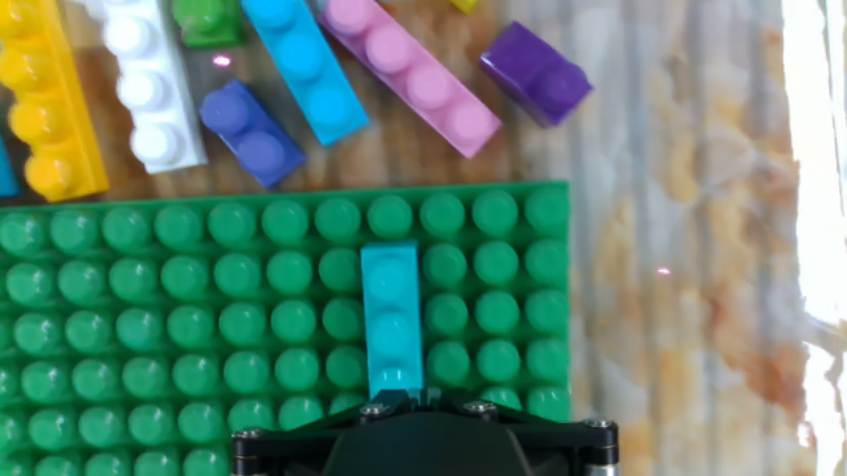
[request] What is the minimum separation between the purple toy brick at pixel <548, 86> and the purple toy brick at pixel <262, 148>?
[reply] ~0.12 metres
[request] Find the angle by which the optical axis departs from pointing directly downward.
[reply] ~8°
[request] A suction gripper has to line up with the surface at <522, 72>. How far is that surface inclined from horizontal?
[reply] ~29°
